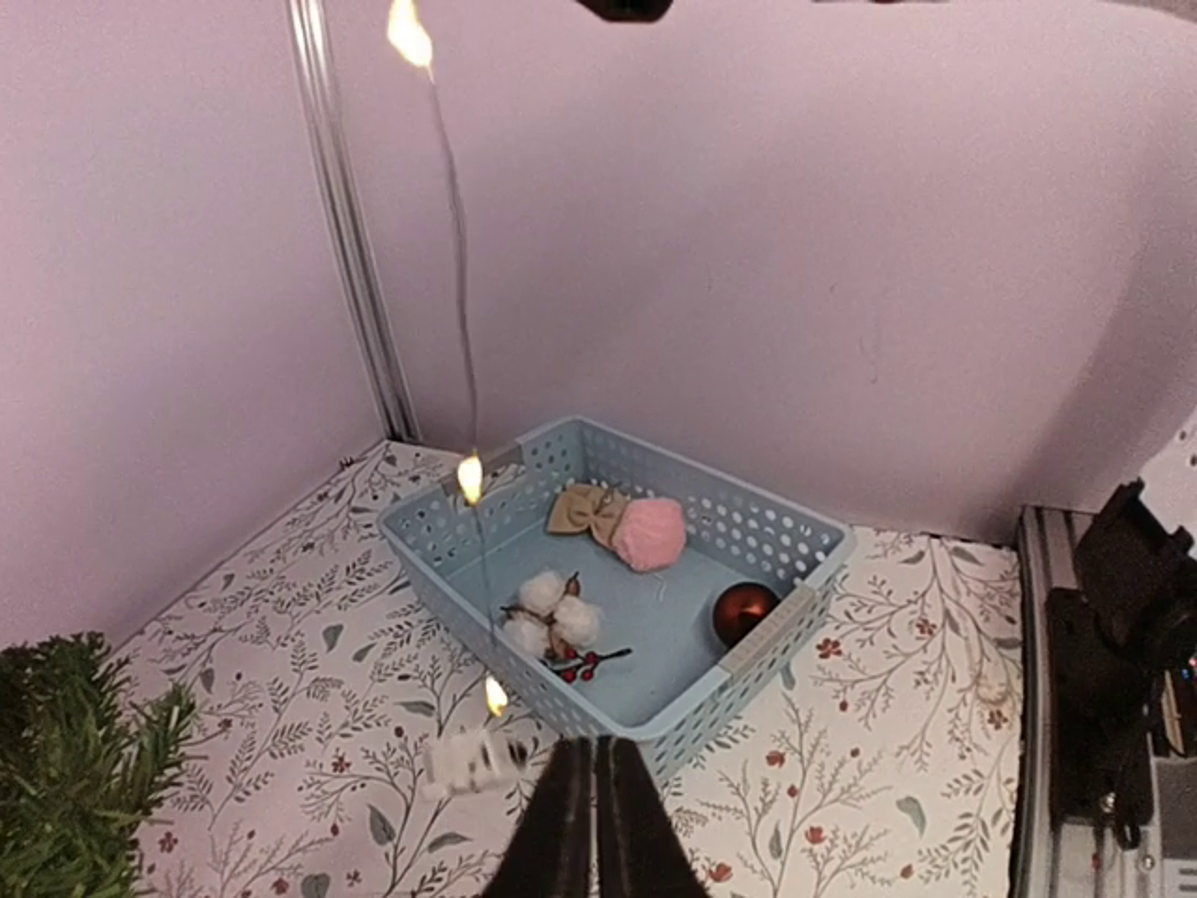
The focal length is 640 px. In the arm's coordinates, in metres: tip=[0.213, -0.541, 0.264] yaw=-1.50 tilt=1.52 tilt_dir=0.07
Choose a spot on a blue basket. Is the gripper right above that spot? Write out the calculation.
Blue basket: at (666, 612)
Going straight down, the gripper lands: below the picture
Error right in the picture ≈ 0.027 m
Error up in the picture ≈ 0.285 m
Picture right, in the arm's axes = (cos(yaw), sin(yaw)) = (cos(-1.50), sin(-1.50)) = (0.071, -0.997)
Picture up, in the arm's axes = (-sin(yaw), cos(yaw)) = (0.997, 0.071)
Move = error right × picture right + error up × picture up = 0.027 × (0.071, -0.997) + 0.285 × (0.997, 0.071) = (0.286, -0.007) m
Target = tip + move = (0.213, -0.541) + (0.286, -0.007) = (0.499, -0.548) m
Distance to move = √(0.286² + (-0.007)²) = 0.286 m
Lined up (within 0.02 m)? 0.286 ≥ 0.02, so no
